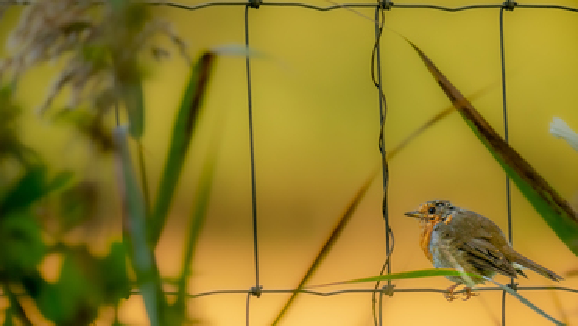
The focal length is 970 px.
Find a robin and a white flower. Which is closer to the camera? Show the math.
Robin: at (469, 245), depth ~ 83.1 cm
White flower: at (574, 139), depth ~ 68.3 cm
Depths: 68.3 < 83.1
Answer: white flower
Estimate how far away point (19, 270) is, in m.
0.494
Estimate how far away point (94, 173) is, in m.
0.487
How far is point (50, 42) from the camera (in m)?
0.508
